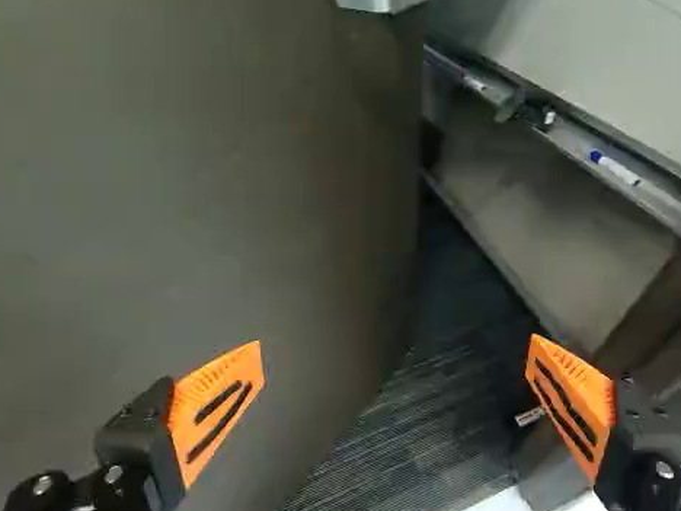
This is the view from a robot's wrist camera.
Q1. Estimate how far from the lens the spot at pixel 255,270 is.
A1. Close to 44.1 cm.

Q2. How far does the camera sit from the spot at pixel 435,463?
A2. Depth: 89.4 cm.

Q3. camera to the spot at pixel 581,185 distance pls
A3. It's 89.4 cm away.

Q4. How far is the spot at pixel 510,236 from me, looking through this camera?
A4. That's 125.4 cm.

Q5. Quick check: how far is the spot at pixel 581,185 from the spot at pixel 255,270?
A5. Estimated: 92.4 cm.

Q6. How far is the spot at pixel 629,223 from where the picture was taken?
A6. It's about 76.7 cm away.

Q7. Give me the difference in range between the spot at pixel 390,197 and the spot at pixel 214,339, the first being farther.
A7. Roughly 18.7 cm farther from the camera.

